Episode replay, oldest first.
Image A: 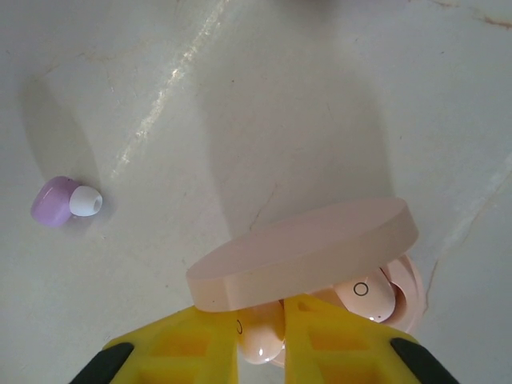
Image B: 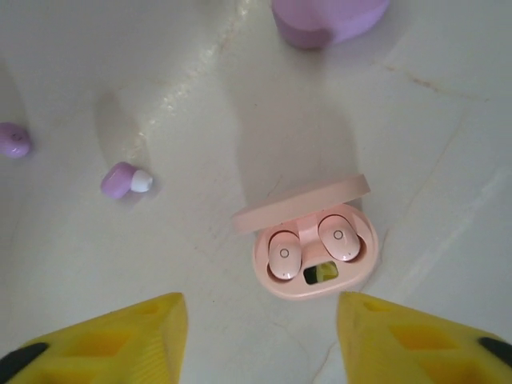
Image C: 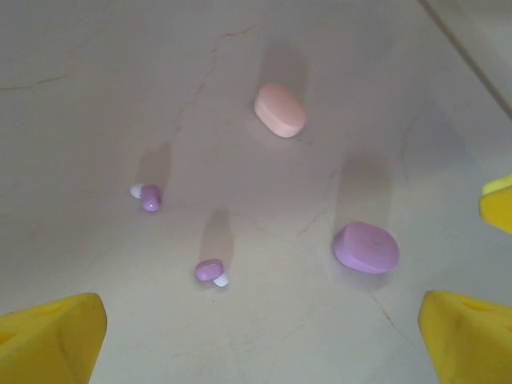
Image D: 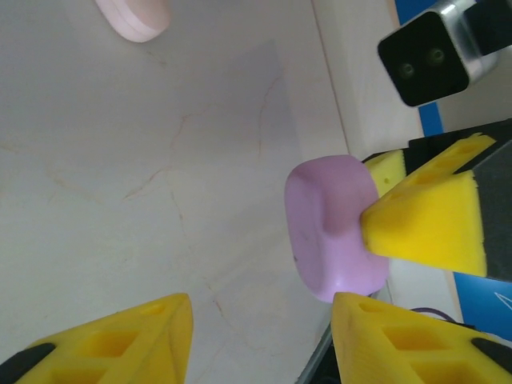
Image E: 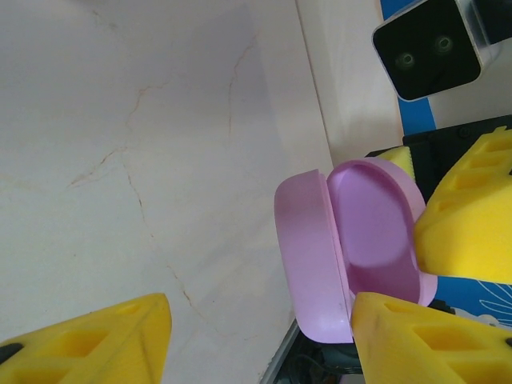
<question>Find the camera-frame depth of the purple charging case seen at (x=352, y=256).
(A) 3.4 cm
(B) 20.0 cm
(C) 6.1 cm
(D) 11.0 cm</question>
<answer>(D)</answer>
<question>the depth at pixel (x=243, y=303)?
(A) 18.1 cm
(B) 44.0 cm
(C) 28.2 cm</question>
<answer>(C)</answer>
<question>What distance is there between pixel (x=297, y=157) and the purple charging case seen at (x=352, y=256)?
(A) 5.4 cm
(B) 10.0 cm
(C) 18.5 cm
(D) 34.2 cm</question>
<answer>(D)</answer>
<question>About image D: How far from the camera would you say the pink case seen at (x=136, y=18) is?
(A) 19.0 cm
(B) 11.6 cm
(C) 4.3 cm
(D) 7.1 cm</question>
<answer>(A)</answer>
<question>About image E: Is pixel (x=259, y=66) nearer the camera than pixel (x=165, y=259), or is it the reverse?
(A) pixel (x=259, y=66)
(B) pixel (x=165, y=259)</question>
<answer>(B)</answer>
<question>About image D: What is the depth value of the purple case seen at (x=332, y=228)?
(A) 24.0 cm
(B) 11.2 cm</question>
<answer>(B)</answer>
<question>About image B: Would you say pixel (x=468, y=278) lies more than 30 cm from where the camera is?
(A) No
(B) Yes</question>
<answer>(A)</answer>
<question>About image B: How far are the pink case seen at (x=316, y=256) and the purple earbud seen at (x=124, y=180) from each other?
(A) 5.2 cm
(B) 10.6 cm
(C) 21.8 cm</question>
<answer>(B)</answer>
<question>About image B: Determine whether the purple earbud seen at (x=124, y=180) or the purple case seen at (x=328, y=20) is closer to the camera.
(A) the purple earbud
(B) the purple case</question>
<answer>(B)</answer>
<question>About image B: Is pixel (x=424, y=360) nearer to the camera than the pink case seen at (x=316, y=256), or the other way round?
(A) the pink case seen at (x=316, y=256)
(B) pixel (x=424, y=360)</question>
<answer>(B)</answer>
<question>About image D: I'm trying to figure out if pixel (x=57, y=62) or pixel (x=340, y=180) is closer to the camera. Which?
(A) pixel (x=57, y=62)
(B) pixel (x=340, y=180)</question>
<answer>(B)</answer>
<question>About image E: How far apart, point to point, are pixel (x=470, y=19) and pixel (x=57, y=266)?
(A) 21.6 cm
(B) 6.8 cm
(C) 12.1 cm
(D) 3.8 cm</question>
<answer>(A)</answer>
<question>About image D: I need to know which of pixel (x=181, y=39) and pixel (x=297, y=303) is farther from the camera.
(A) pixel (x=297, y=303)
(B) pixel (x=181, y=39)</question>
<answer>(A)</answer>
